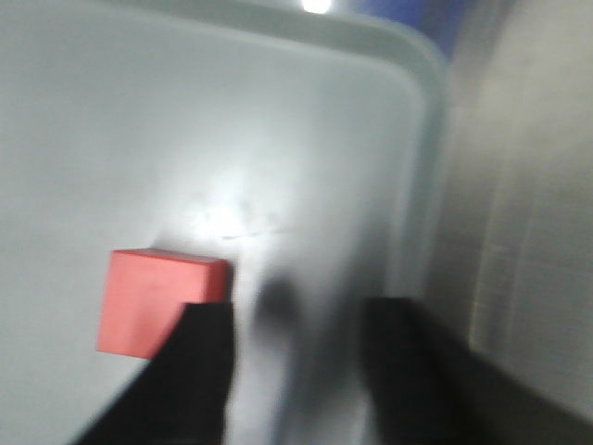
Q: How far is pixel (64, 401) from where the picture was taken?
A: 0.200 metres
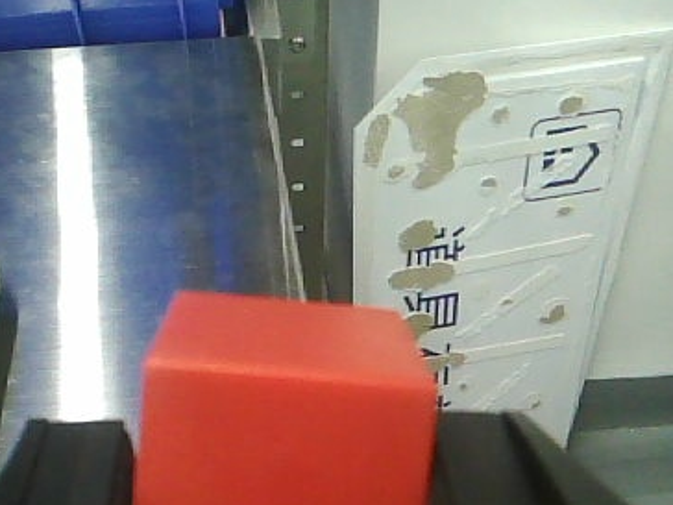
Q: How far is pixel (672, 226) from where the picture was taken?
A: 1.049 metres
